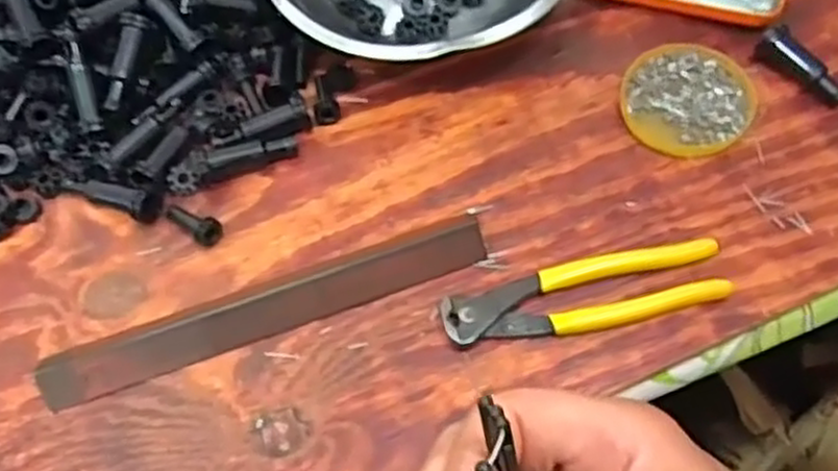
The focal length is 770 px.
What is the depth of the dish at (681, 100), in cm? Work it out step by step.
Opposite edges: (619, 103), (758, 103)
Actual size across the view ≈ 9.2 cm
Apparent size = 758 − 619 = 139 px
Depth = focal length × actual size ÷ apparent size = 770 × 9.2 ÷ 139 = 51.0 cm
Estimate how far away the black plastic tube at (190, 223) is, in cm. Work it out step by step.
Opposite edges: (171, 204), (217, 243)
Actual size across the view ≈ 3.8 cm
Apparent size = √((217 − 171)² + (243 − 204)²) = 60 px
Depth = focal length × actual size ÷ apparent size = 770 × 3.8 ÷ 60 = 48.8 cm
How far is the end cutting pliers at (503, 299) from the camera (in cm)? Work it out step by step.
Opposite edges: (445, 331), (719, 251)
Actual size across the view ≈ 16.5 cm
Apparent size = √((719 − 445)² + (331 − 251)²) = 285 px
Depth = focal length × actual size ÷ apparent size = 770 × 16.5 ÷ 285 = 44.6 cm
